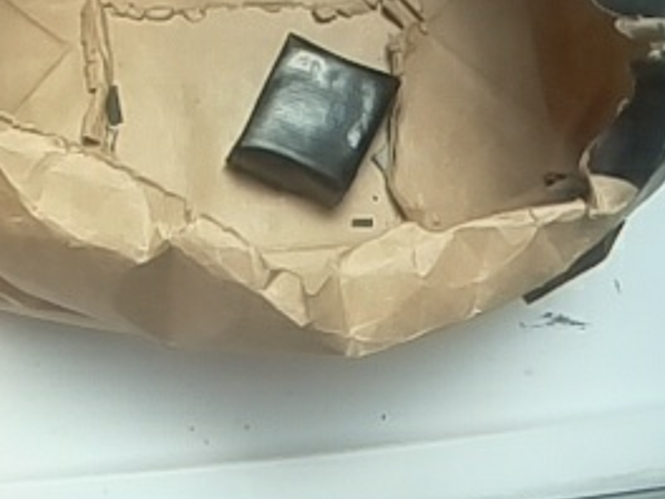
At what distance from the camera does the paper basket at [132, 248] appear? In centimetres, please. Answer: About 17.9 centimetres from the camera.
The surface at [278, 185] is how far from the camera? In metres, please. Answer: Roughly 0.297 metres from the viewpoint.
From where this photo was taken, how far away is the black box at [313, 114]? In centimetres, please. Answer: The camera is 28.8 centimetres from the black box at [313, 114].
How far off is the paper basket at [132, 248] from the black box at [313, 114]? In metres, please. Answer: I'd say 0.124 metres.
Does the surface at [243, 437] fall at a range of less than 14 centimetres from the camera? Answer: No.
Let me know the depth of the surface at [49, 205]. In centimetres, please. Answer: Roughly 17.6 centimetres.
